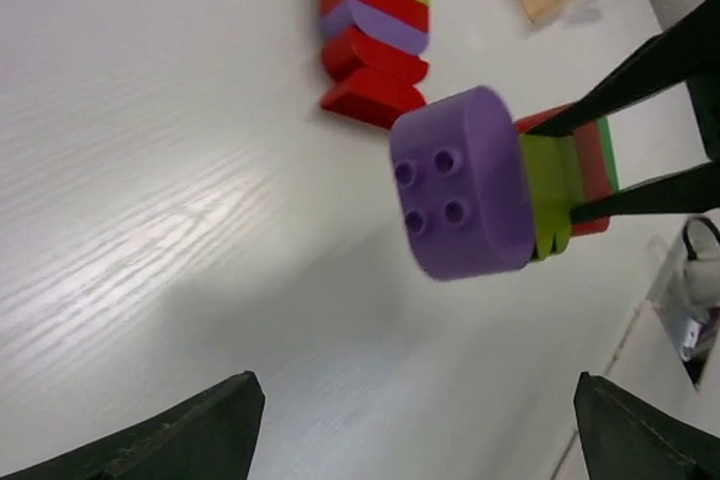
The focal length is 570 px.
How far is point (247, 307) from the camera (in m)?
0.293
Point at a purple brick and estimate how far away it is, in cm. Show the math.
Pixel: (459, 175)
Edge pixels: (445, 100), (480, 275)
Size in pixels = √((480 - 445)² + (275 - 100)²) = 178 px
Actual size ≈ 5.7 cm
Distance = focal length · actual size / size in pixels = 570 · 5.7 / 178 = 18.3 cm
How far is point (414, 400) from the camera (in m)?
0.358
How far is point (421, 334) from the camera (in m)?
0.370
